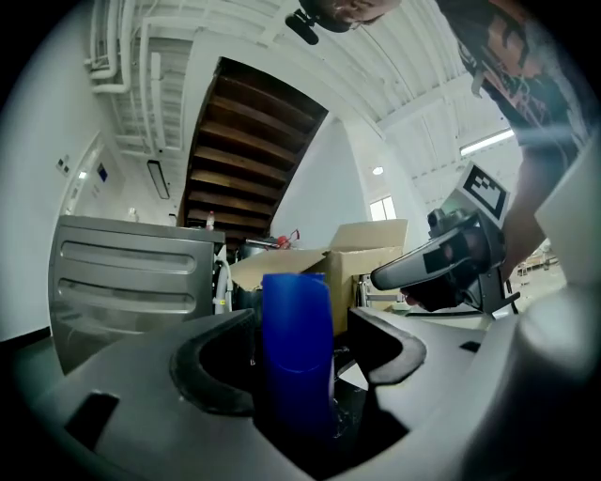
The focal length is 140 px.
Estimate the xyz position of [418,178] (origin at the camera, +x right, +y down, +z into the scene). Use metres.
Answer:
(2.607, -1.381, 2.492)

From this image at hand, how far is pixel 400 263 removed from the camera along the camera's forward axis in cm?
12.1

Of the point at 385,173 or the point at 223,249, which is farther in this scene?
the point at 385,173

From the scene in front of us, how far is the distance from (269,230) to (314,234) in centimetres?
105.4

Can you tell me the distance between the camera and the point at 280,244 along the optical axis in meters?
0.786

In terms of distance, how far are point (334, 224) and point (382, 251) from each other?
0.788m

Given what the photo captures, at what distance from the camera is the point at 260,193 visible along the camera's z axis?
1.781 meters

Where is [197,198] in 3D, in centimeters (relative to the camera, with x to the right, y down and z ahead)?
(-128.1, -50.6, 148.4)

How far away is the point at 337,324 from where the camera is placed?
1.282 ft

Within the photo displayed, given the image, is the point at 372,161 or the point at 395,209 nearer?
the point at 395,209

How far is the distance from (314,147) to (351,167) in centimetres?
75.7

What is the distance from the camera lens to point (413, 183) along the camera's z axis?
2610 mm

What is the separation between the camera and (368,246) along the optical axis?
85.3 cm

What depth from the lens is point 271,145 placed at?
1.469 m

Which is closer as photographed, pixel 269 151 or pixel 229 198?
pixel 269 151

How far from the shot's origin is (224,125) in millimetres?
1148

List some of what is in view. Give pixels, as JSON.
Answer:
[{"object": "blue cup", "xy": [298, 349]}]

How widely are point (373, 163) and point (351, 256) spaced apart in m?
2.200
